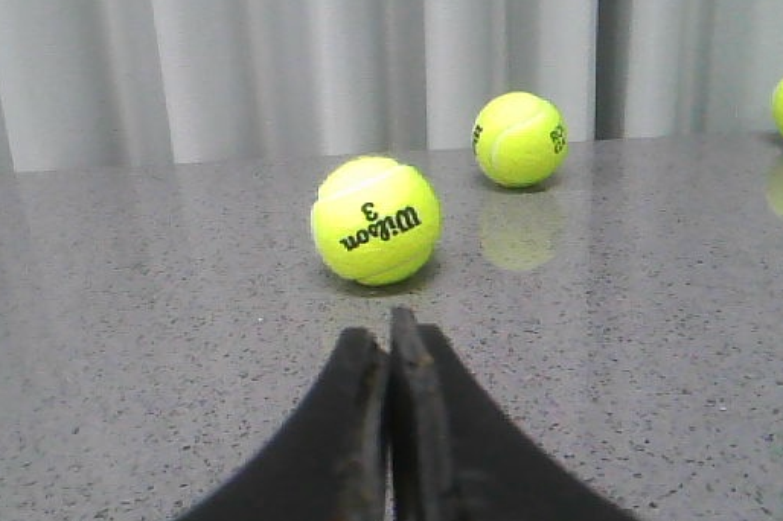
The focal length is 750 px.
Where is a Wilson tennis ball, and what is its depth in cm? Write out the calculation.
Pixel: (375, 218)
Opposite edges: (311, 220), (441, 220)
Size in the image = 441 - 311 = 130 px
True size ~ 6.6 cm
Depth = focal length * true size / size in the image = 750 * 6.6 / 130 = 38.1 cm
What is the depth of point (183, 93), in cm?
65.2
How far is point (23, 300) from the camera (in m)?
0.41
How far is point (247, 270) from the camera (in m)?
0.43
